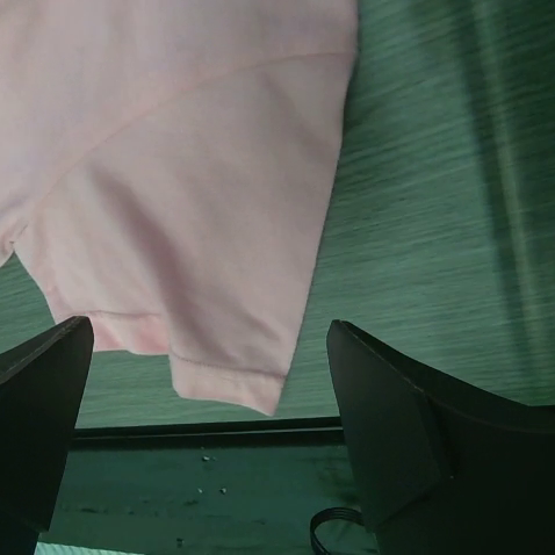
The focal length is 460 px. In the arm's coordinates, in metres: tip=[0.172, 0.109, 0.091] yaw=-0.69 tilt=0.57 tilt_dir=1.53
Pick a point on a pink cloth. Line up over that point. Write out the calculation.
Pink cloth: at (142, 145)
Where the gripper would land: (271, 248)
Offset right in the image ≈ -0.066 m
Offset up in the image ≈ 0.044 m
Image right, in the arm's axes = (cos(yaw), sin(yaw)) = (cos(-0.69), sin(-0.69)) = (0.771, -0.637)
Image up, in the arm's axes = (-sin(yaw), cos(yaw)) = (0.637, 0.771)
Move = offset right * image right + offset up * image up = -0.066 * (0.771, -0.637) + 0.044 * (0.637, 0.771) = (-0.023, 0.076) m
New position = tip + move = (0.172, 0.109) + (-0.023, 0.076) = (0.149, 0.185) m
Length of the move = sqrt((-0.023)^2 + 0.076^2) = 0.079 m
Lined up before the move (within 0.02 m)? 0.079 >= 0.02, so no
